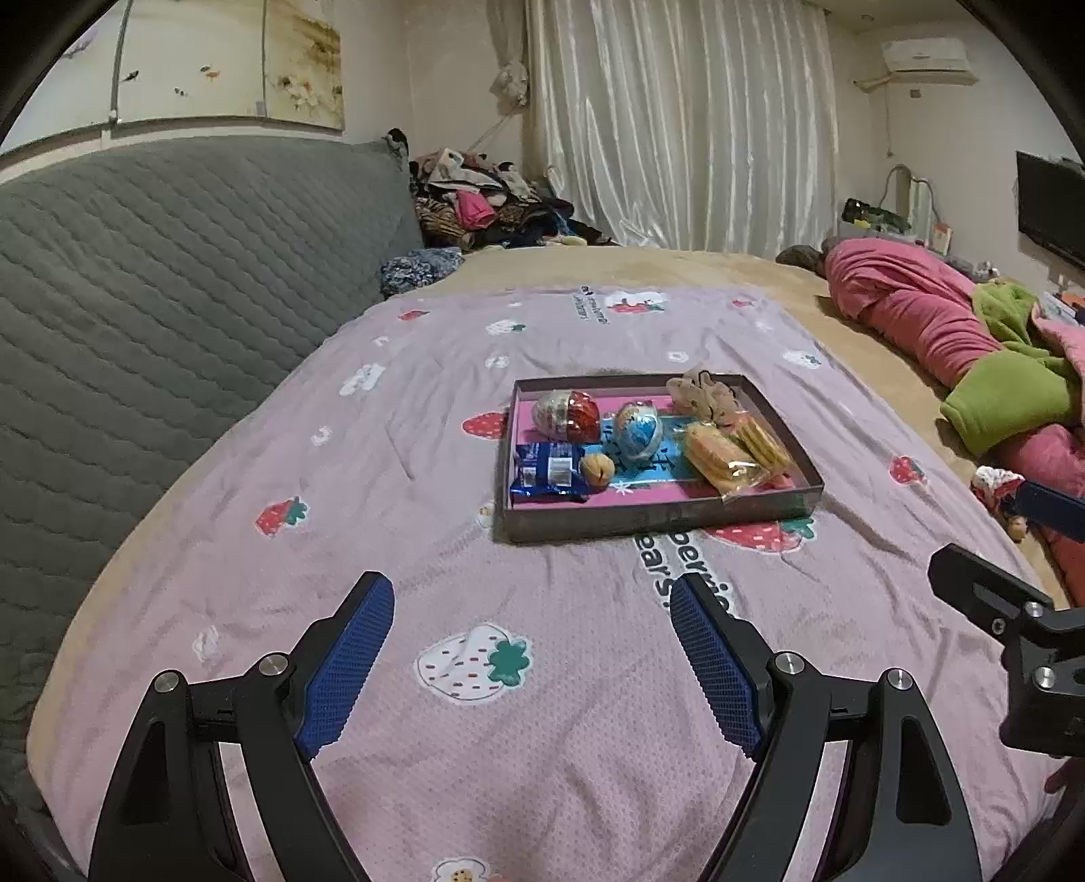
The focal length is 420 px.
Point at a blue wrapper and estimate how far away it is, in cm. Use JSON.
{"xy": [548, 467], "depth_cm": 38.7}
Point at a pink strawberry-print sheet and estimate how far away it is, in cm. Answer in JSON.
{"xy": [597, 767], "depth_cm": 19.1}
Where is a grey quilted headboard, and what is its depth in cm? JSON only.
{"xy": [201, 283], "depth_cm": 49.3}
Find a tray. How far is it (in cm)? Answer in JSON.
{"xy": [649, 503], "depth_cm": 33.7}
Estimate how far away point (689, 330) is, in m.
0.672
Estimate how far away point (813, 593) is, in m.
0.266
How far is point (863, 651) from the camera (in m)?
0.213
